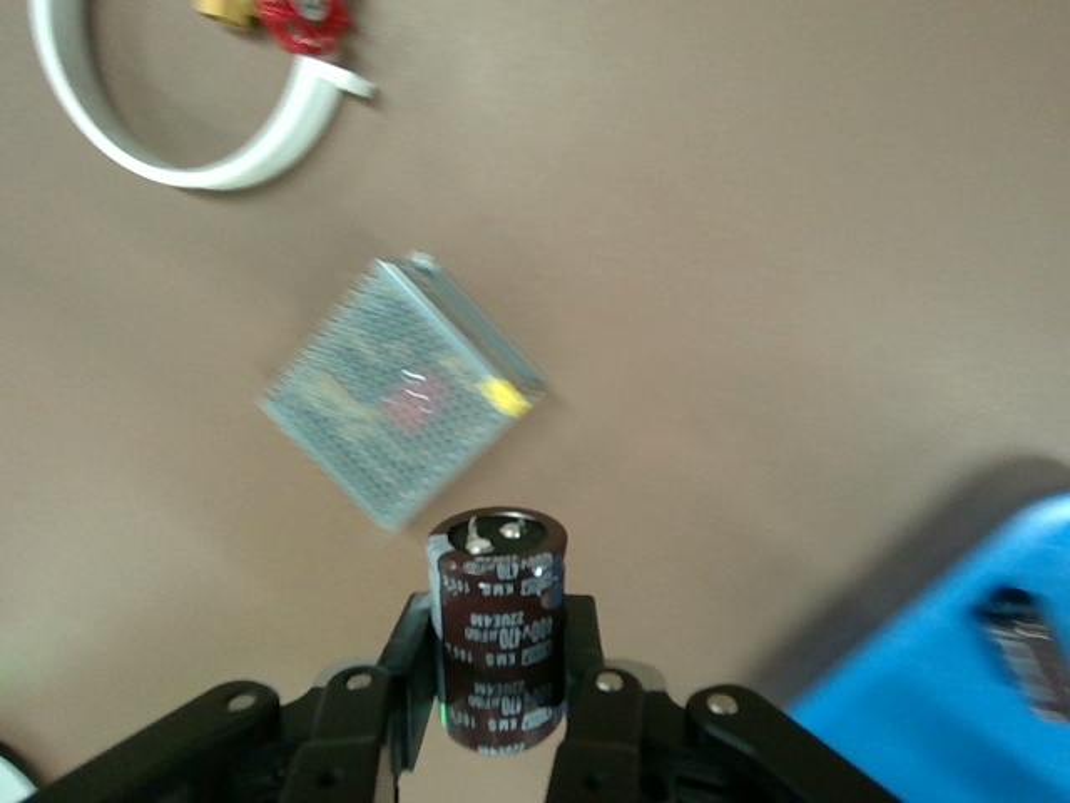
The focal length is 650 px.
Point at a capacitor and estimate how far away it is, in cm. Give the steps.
Position in the image: (495, 559)
Edges: (497, 509), (497, 753)
Size in pixels = 753 - 509 = 244 px
Actual size ≈ 5.2 cm
Distance = focal length × actual size / size in pixels = 650 × 5.2 / 244 = 13.9 cm
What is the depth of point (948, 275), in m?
0.31
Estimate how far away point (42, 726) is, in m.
0.50
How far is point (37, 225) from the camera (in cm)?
39.1
